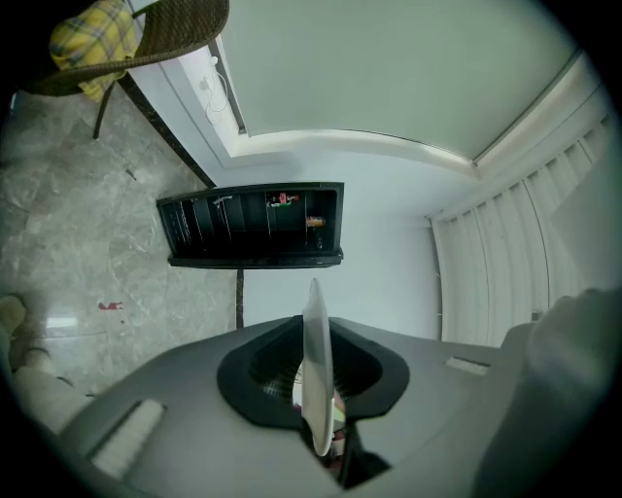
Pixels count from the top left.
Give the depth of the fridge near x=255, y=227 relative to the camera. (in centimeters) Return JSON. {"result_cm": 99.6}
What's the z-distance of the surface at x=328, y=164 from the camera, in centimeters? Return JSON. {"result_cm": 96.5}
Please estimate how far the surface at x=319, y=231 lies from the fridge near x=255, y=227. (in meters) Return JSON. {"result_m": 0.461}
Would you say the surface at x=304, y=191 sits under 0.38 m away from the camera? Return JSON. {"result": false}
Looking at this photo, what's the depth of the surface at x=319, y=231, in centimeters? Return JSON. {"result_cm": 88.7}
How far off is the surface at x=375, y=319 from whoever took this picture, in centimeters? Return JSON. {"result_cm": 160.6}
